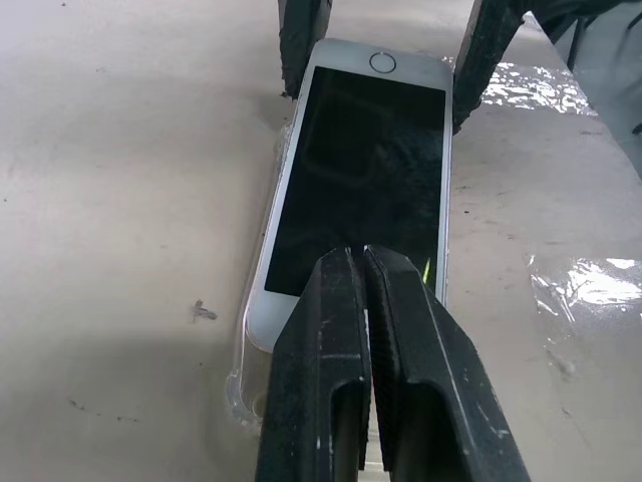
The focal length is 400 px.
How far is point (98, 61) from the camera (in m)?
0.178
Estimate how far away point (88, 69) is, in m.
0.174
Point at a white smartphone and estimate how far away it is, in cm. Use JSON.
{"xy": [364, 180], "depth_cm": 12.3}
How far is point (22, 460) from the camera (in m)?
0.087
